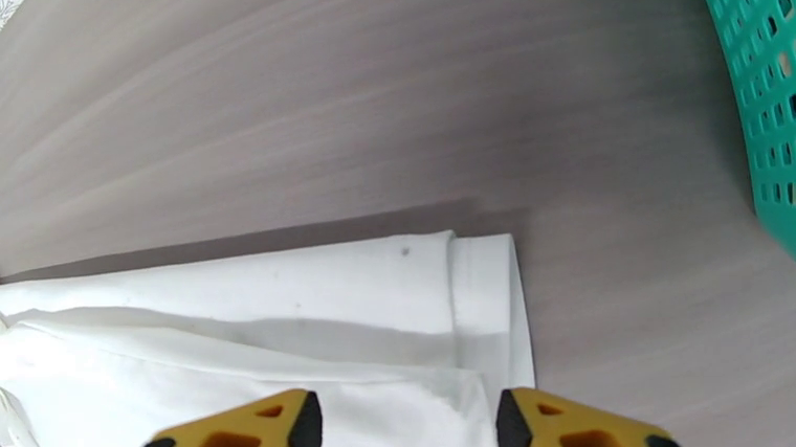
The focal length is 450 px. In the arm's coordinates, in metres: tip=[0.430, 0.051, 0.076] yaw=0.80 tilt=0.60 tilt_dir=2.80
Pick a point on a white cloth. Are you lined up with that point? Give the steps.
White cloth: pixel (405, 330)
Where the gripper would land if it went straight down: (473, 340)
Error right in the image ≈ -0.025 m
Error up in the image ≈ 0.002 m
Image right, in the arm's axes = (cos(yaw), sin(yaw)) = (cos(0.80), sin(0.80)) = (0.697, 0.717)
Image up, in the arm's axes = (-sin(yaw), cos(yaw)) = (-0.717, 0.697)
Move = error right × image right + error up × image up = -0.025 × (0.697, 0.717) + 0.002 × (-0.717, 0.697) = (-0.019, -0.017) m
Target = tip + move = (0.430, 0.051) + (-0.019, -0.017) = (0.411, 0.034) m
Length of the move = √((-0.019)² + (-0.017)²) = 0.025 m
Lined up (within 0.02 m)? 0.025 ≥ 0.02, so no
